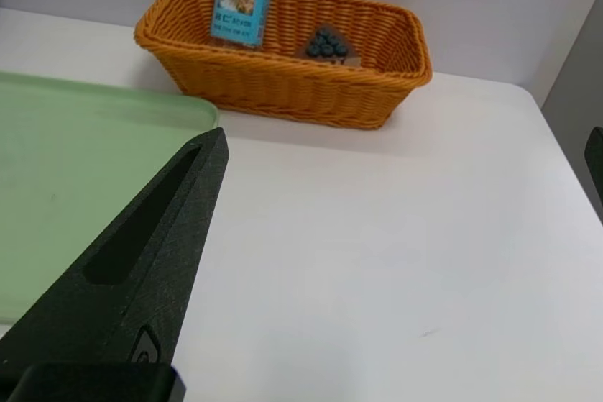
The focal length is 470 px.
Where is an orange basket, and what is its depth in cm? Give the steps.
Pixel: (266, 83)
Edge pixels: (135, 28), (430, 76)
Span in the image = √((430 − 135)² + (76 − 28)²) = 299 px
True span ≈ 28.7 cm
Distance from the camera = focal length × true span / span in the image = 470 × 28.7 / 299 = 45.1 cm
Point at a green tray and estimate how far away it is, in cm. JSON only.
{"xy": [33, 151], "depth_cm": 40.9}
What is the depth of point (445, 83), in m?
0.64
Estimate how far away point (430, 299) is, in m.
0.37
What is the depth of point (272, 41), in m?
0.60
